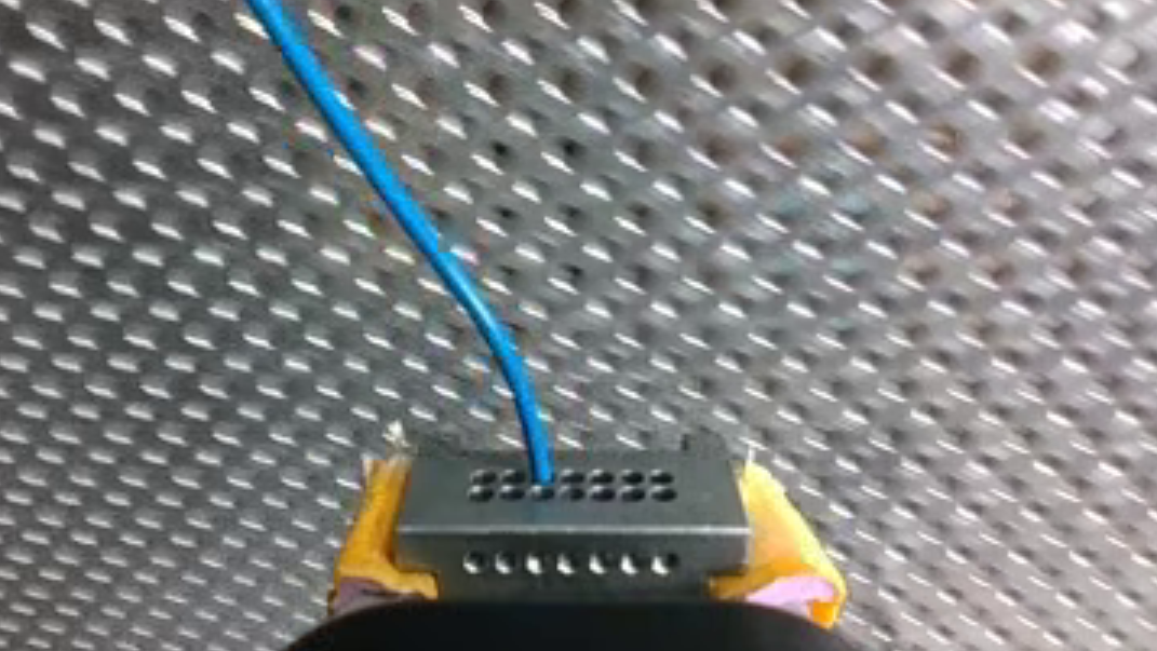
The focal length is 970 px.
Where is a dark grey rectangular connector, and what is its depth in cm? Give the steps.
Position in the image: (633, 529)
Edges: (399, 521), (743, 517)
Apparent span = √((743 - 399)² + (521 - 517)²) = 344 px
Physical span ≈ 4.0 cm
Depth = focal length × physical span / apparent span = 970 × 4.0 / 344 = 11.3 cm
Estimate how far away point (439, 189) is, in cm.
28.2
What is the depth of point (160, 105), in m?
0.279
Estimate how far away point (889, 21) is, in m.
0.245
